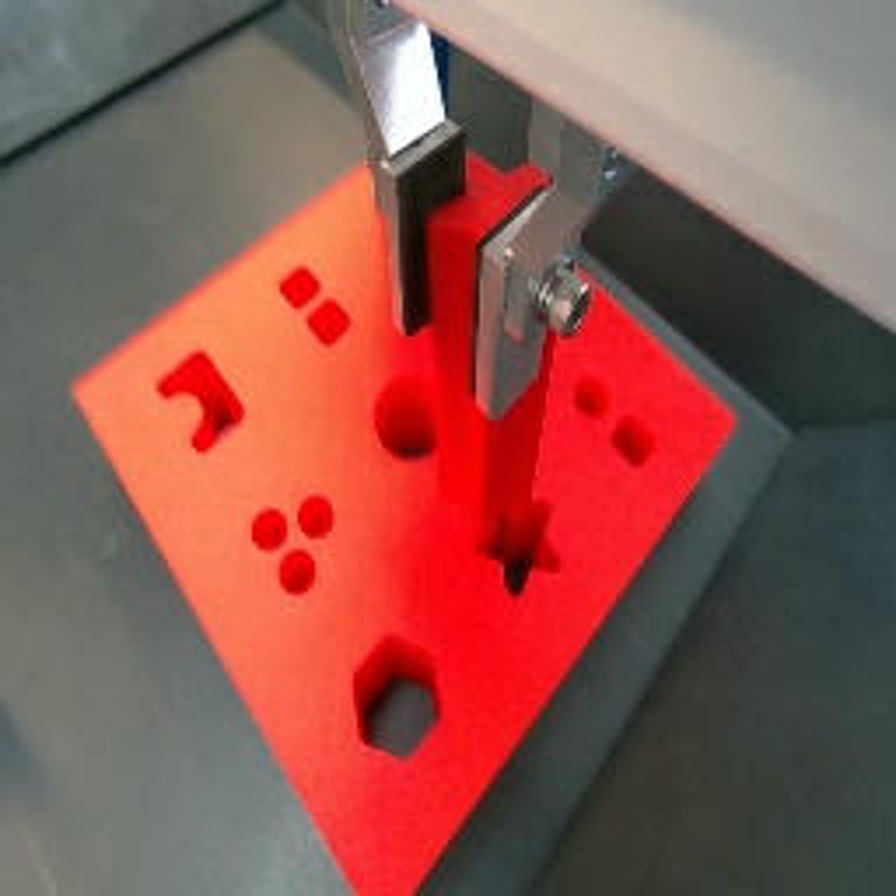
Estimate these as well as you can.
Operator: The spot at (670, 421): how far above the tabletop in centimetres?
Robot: 5.1cm
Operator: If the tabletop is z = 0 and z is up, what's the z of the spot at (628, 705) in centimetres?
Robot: 0.0cm
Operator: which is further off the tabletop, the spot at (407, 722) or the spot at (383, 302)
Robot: the spot at (383, 302)
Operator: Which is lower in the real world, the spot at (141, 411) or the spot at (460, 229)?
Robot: the spot at (141, 411)
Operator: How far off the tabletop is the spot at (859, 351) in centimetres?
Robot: 5.2cm
